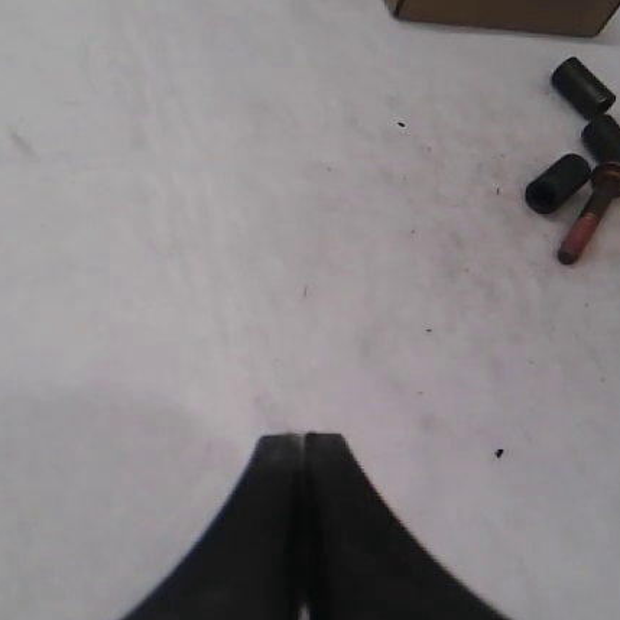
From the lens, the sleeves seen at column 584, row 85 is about 39.1cm away.
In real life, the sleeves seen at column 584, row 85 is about 3.5cm long.
